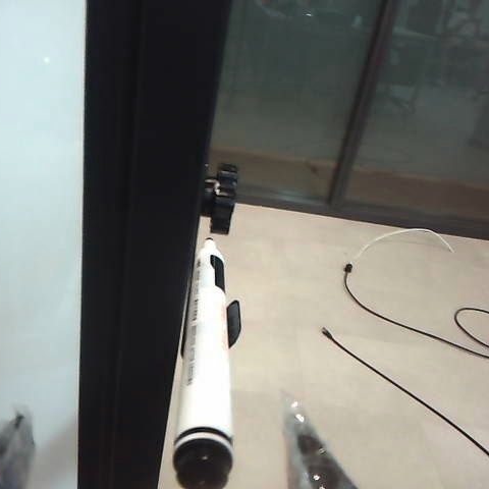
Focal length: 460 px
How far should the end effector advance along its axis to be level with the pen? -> 35 mm
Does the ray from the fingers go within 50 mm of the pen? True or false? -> True
